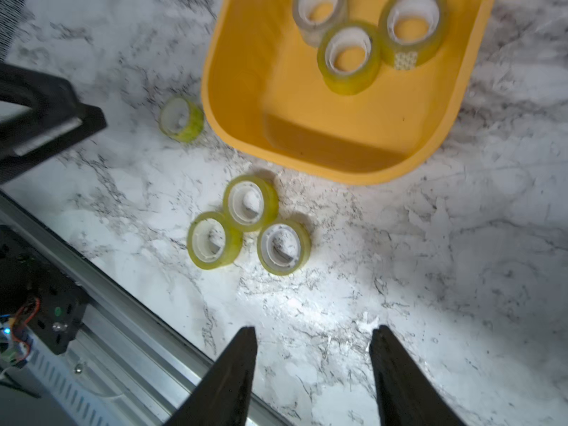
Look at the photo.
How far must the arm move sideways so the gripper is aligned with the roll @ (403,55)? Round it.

7 centimeters to the right.

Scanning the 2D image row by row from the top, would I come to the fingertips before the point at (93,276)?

No.

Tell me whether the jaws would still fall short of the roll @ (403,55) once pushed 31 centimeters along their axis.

No.

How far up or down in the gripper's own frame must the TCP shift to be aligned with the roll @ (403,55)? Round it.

10 centimeters up.

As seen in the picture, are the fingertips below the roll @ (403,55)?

Yes.

